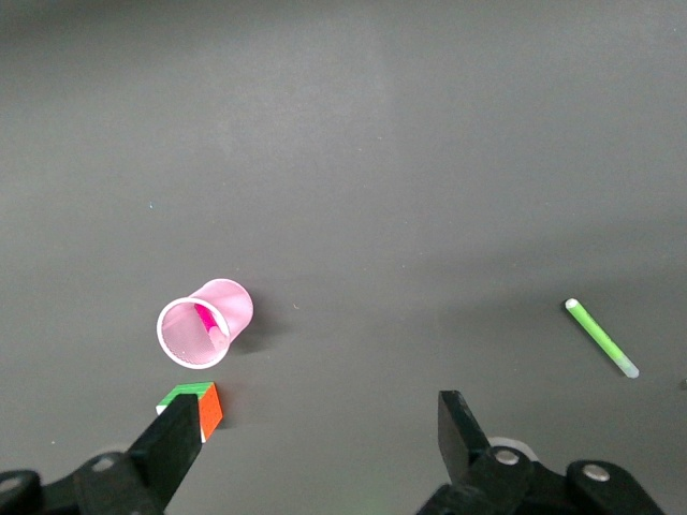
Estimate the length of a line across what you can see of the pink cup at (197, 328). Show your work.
True span ≈ 12.8 cm
Edges: (170, 356), (241, 285)
Span in pixels = √((241 − 170)² + (356 − 285)²) = 100 px
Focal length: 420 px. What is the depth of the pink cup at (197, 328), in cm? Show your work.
Depth = focal length × true span ÷ span in pixels = 420 × 12.8 ÷ 100 = 53.8 cm
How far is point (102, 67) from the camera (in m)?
0.528
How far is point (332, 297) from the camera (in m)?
0.562
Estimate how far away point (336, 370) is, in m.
0.587
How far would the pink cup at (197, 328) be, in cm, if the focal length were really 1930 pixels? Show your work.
Depth = focal length × true span ÷ span in pixels = 1930 × 12.8 ÷ 100 = 247.0 cm
